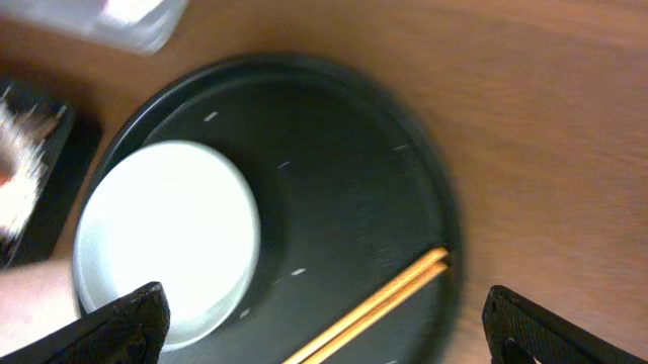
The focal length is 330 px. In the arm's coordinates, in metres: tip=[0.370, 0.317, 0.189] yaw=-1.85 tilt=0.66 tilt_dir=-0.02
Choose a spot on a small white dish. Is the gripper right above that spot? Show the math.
Small white dish: at (167, 232)
Where the gripper would land: (366, 267)
Error right in the image ≈ -0.195 m
Error up in the image ≈ 0.030 m
Image right, in the arm's axes = (cos(yaw), sin(yaw)) = (cos(-1.85), sin(-1.85)) = (-0.276, -0.961)
Image up, in the arm's axes = (-sin(yaw), cos(yaw)) = (0.961, -0.276)
Move = error right × image right + error up × image up = -0.195 × (-0.276, -0.961) + 0.030 × (0.961, -0.276) = (0.083, 0.179) m
Target = tip + move = (0.370, 0.317) + (0.083, 0.179) = (0.453, 0.496) m
Distance to move = √(0.083² + 0.179²) = 0.197 m
Lined up (within 0.02 m)? 0.197 ≥ 0.02, so no
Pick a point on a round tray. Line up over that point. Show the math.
Round tray: at (327, 147)
Where the gripper would land: (366, 267)
Error right in the image ≈ -0.033 m
Error up in the image ≈ 0.109 m
Image right, in the arm's axes = (cos(yaw), sin(yaw)) = (cos(-1.85), sin(-1.85)) = (-0.276, -0.961)
Image up, in the arm's axes = (-sin(yaw), cos(yaw)) = (0.961, -0.276)
Move = error right × image right + error up × image up = -0.033 × (-0.276, -0.961) + 0.109 × (0.961, -0.276) = (0.114, 0.002) m
Target = tip + move = (0.370, 0.317) + (0.114, 0.002) = (0.484, 0.319) m
Distance to move = √(0.114² + 0.002²) = 0.114 m
Lined up to begin with (within 0.02 m)? 0.114 ≥ 0.02, so no
